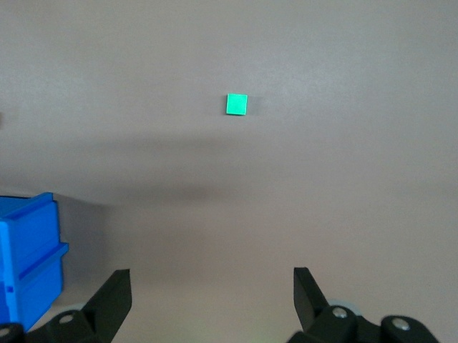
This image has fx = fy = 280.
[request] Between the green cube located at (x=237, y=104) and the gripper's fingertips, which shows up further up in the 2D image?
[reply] the green cube located at (x=237, y=104)
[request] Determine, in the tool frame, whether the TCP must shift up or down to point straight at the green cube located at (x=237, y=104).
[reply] up
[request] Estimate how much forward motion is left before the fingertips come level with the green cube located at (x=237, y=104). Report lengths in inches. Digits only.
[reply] 13.7
